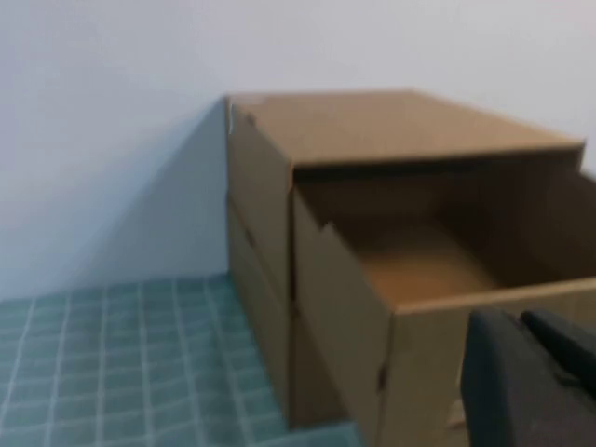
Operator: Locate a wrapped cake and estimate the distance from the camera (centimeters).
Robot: Not visible
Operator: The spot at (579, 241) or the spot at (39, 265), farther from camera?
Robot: spot at (39, 265)
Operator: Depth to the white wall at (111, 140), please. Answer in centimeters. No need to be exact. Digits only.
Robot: 61
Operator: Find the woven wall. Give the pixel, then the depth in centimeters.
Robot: Can't see any woven wall
